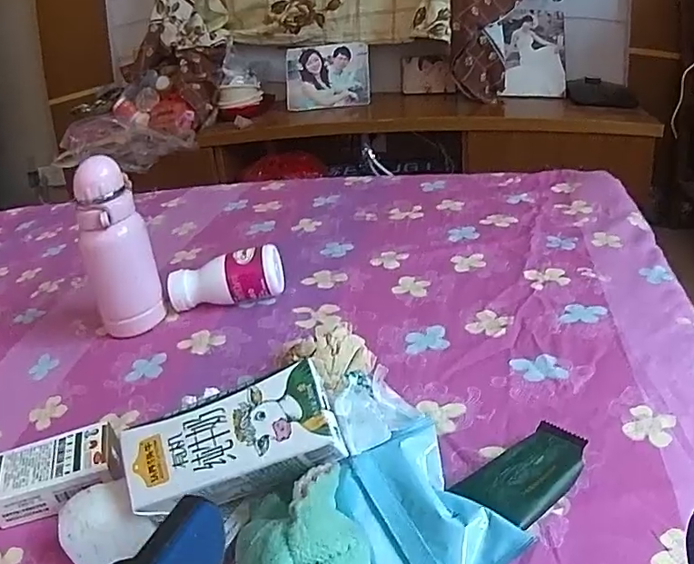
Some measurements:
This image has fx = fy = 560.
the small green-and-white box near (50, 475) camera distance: 316 mm.
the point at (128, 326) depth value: 503 mm.
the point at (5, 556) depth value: 288 mm.
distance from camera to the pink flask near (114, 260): 475 mm.
